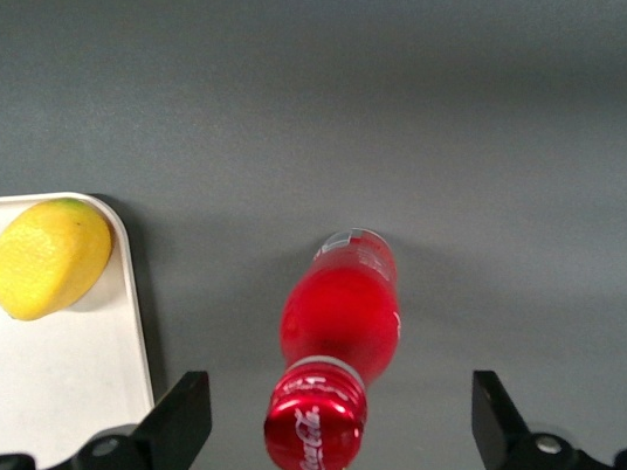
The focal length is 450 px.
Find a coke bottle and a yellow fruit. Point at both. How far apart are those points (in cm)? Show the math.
Coke bottle: at (339, 320), depth ≈ 16.5 cm
Yellow fruit: at (50, 254), depth ≈ 24.6 cm
Offset in the image plane ≈ 16.5 cm
Depth offset = 24.6 - 16.5 = 8.1 cm
Straight-line distance = √(offset in the image plane² + depth offset²) = √(16.5² + 8.1²) = 18.4 cm
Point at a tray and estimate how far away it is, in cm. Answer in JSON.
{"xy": [67, 373], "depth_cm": 31.2}
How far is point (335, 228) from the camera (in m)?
0.295
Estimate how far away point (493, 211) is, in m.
0.291
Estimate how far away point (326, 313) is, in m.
0.167
